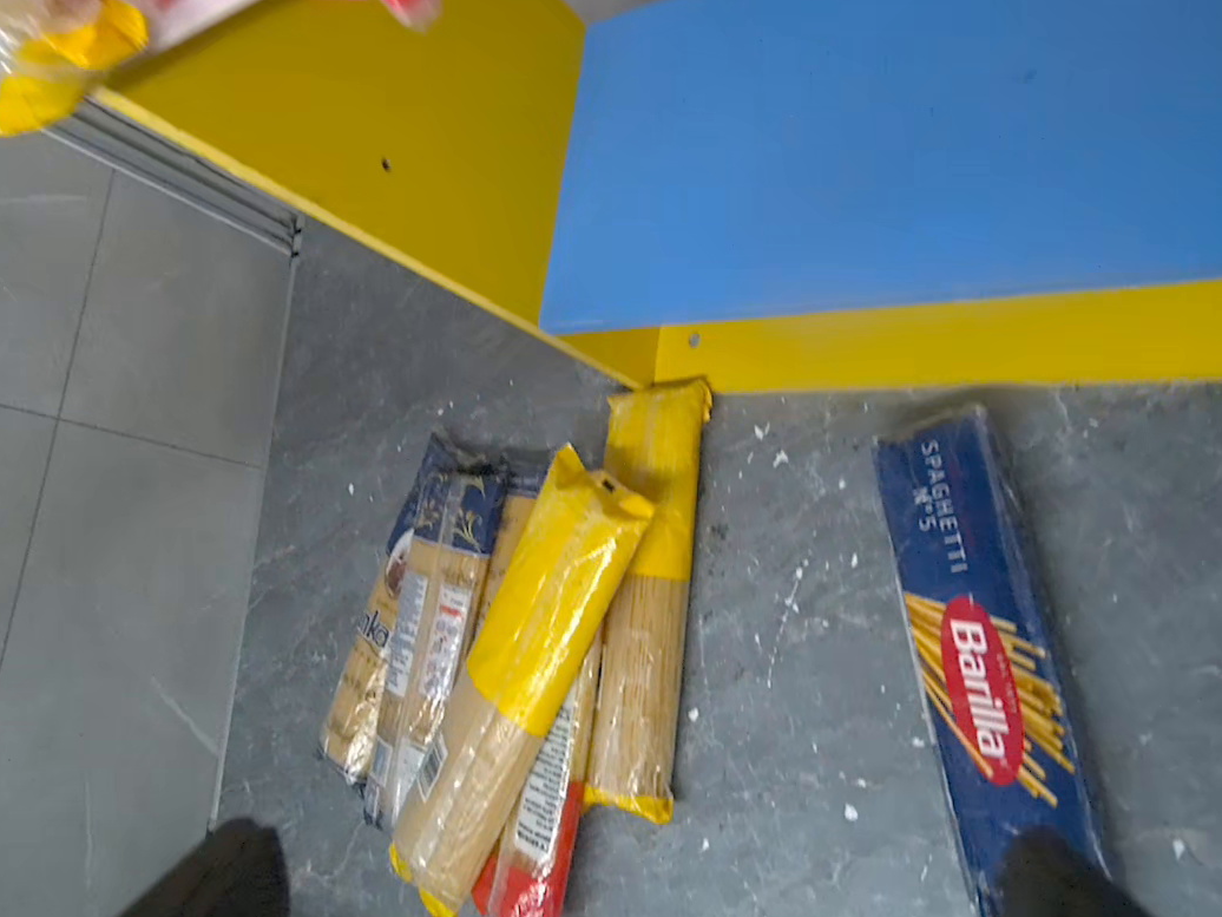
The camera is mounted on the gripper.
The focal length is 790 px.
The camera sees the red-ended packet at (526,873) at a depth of fifty-one centimetres.
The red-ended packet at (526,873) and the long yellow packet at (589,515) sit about twenty-two centimetres from each other.
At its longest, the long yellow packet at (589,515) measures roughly twenty-nine centimetres.
